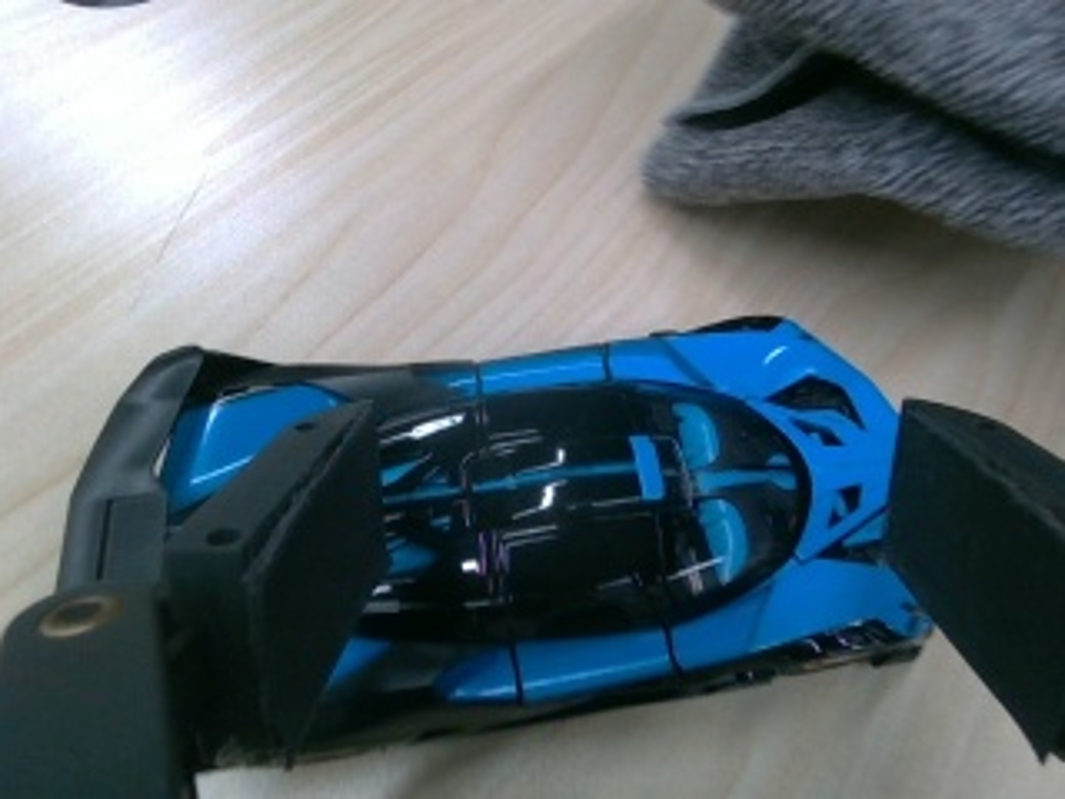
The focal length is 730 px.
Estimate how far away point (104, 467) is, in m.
0.113
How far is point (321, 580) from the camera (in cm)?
7.6
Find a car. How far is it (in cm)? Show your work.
Position in the image: (637, 481)
Edges: (514, 357), (570, 712)
Size in the image = √((570 − 514)² + (712 − 357)²) = 359 px
Real size ≈ 6.2 cm
Distance from the camera = focal length × real size ÷ size in the image = 730 × 6.2 ÷ 359 = 12.6 cm
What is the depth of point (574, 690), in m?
0.111
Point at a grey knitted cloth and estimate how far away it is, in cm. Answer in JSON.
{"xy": [1020, 114], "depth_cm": 14.0}
